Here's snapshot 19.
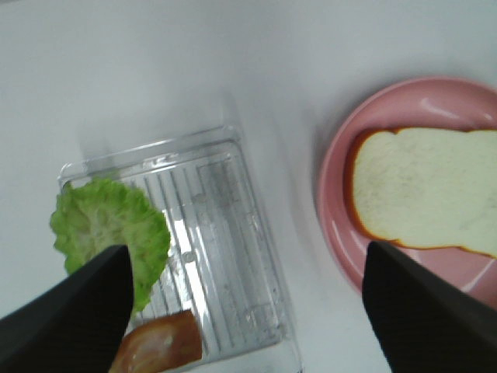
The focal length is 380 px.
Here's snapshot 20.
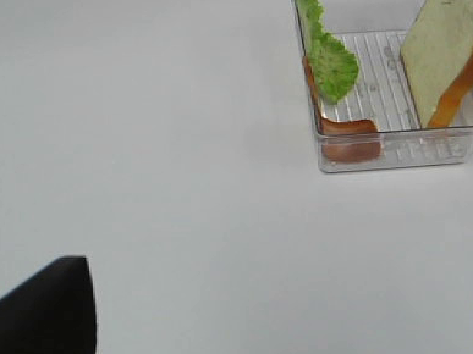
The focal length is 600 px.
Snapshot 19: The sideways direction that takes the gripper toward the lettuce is left.
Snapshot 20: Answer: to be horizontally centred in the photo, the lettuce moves left.
